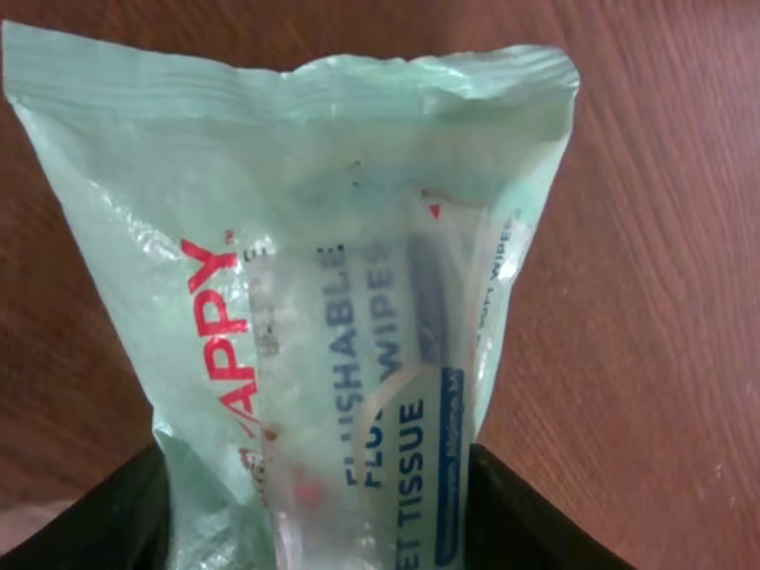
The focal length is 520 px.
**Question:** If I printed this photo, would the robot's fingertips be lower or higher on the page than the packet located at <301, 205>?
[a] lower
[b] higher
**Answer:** [a] lower

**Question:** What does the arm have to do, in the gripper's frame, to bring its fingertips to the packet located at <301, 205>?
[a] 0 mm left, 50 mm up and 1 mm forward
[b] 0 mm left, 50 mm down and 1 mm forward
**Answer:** [a] 0 mm left, 50 mm up and 1 mm forward

